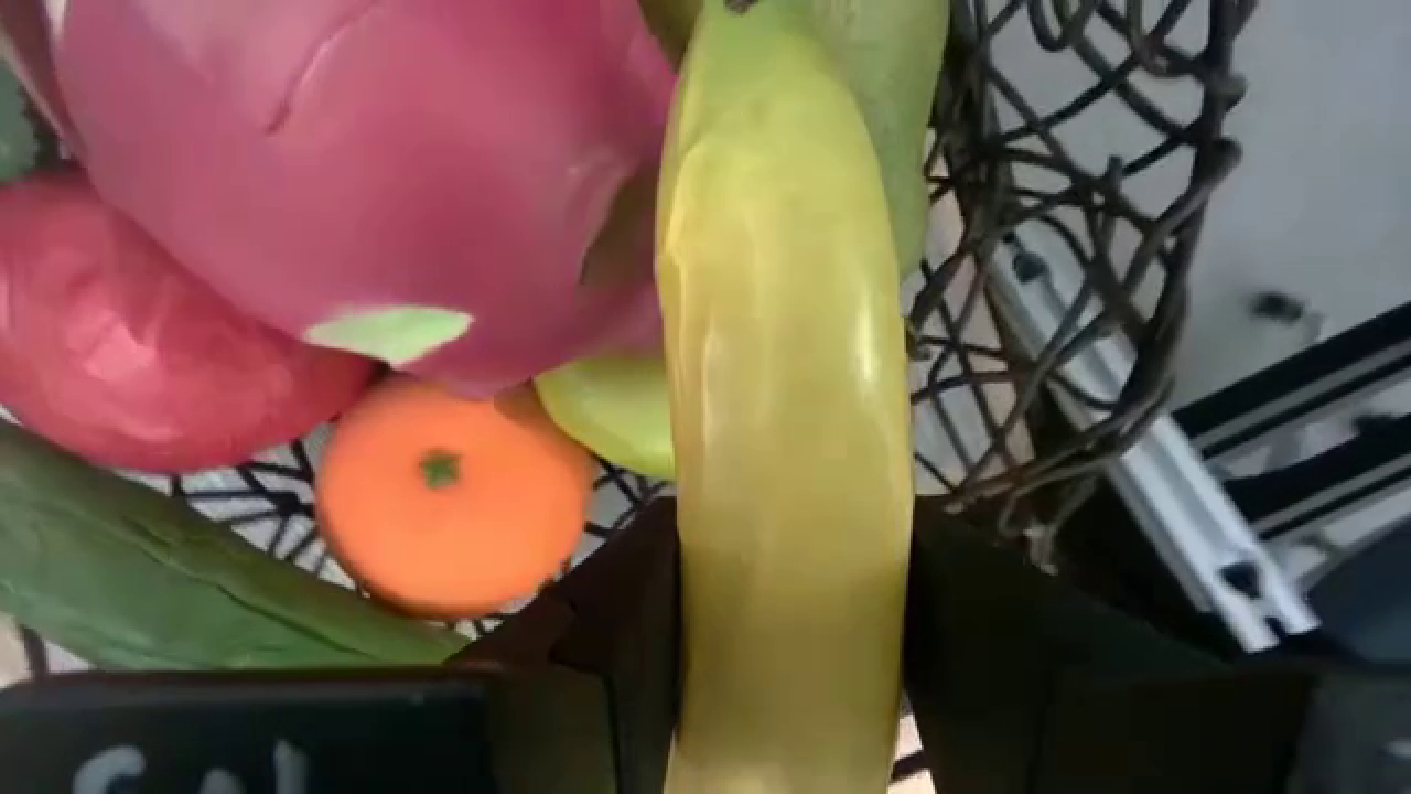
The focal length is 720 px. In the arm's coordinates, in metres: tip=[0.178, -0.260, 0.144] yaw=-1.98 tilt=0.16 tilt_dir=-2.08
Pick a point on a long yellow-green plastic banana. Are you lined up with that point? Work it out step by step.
Long yellow-green plastic banana: pixel (788, 420)
Spot straight below the gripper: (777, 528)
Error right in the picture ≈ -0.004 m
Error up in the picture ≈ 0.025 m
Picture right, in the arm's axes = (cos(yaw), sin(yaw)) = (cos(-1.98), sin(-1.98)) = (-0.398, -0.917)
Picture up, in the arm's axes = (-sin(yaw), cos(yaw)) = (0.917, -0.398)
Move = error right × picture right + error up × picture up = -0.004 × (-0.398, -0.917) + 0.025 × (0.917, -0.398) = (0.025, -0.006) m
New position = tip + move = (0.178, -0.260) + (0.025, -0.006) = (0.203, -0.266) m
Distance to move = √(0.025² + (-0.006)²) = 0.026 m
Lined up (within 0.02 m)? 0.026 ≥ 0.02, so no
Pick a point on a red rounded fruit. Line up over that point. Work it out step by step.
Red rounded fruit: pixel (153, 351)
Spot straight below the gripper: (777, 528)
Error right in the picture ≈ -0.121 m
Error up in the picture ≈ 0.014 m
Picture right, in the arm's axes = (cos(yaw), sin(yaw)) = (cos(-1.98), sin(-1.98)) = (-0.398, -0.917)
Picture up, in the arm's axes = (-sin(yaw), cos(yaw)) = (0.917, -0.398)
Move = error right × picture right + error up × picture up = -0.121 × (-0.398, -0.917) + 0.014 × (0.917, -0.398) = (0.061, 0.105) m
New position = tip + move = (0.178, -0.260) + (0.061, 0.105) = (0.239, -0.155) m
Distance to move = √(0.061² + 0.105²) = 0.121 m
Already lined up (within 0.02 m)? 0.121 ≥ 0.02, so no
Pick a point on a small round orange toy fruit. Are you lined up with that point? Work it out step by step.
Small round orange toy fruit: pixel (448, 495)
Spot straight below the gripper: (777, 528)
Error right in the picture ≈ -0.068 m
Error up in the picture ≈ -0.032 m, after correcting for the viewing angle (in raw pixels, the point is above the landing spot)
Picture right, in the arm's axes = (cos(yaw), sin(yaw)) = (cos(-1.98), sin(-1.98)) = (-0.398, -0.917)
Picture up, in the arm's axes = (-sin(yaw), cos(yaw)) = (0.917, -0.398)
Move = error right × picture right + error up × picture up = -0.068 × (-0.398, -0.917) + (-0.032) × (0.917, -0.398) = (-0.002, 0.075) m
New position = tip + move = (0.178, -0.260) + (-0.002, 0.075) = (0.176, -0.185) m
Distance to move = √((-0.002)² + 0.075²) = 0.075 m
Lined up (within 0.02 m)? 0.075 ≥ 0.02, so no
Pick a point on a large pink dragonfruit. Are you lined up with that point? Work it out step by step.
Large pink dragonfruit: pixel (378, 164)
Spot straight below the gripper: (777, 528)
Error right in the picture ≈ -0.056 m
Error up in the picture ≈ 0.053 m
Picture right, in the arm's axes = (cos(yaw), sin(yaw)) = (cos(-1.98), sin(-1.98)) = (-0.398, -0.917)
Picture up, in the arm's axes = (-sin(yaw), cos(yaw)) = (0.917, -0.398)
Move = error right × picture right + error up × picture up = -0.056 × (-0.398, -0.917) + 0.053 × (0.917, -0.398) = (0.071, 0.030) m
New position = tip + move = (0.178, -0.260) + (0.071, 0.030) = (0.249, -0.230) m
Distance to move = √(0.071² + 0.030²) = 0.077 m
Lined up (within 0.02 m)? 0.077 ≥ 0.02, so no
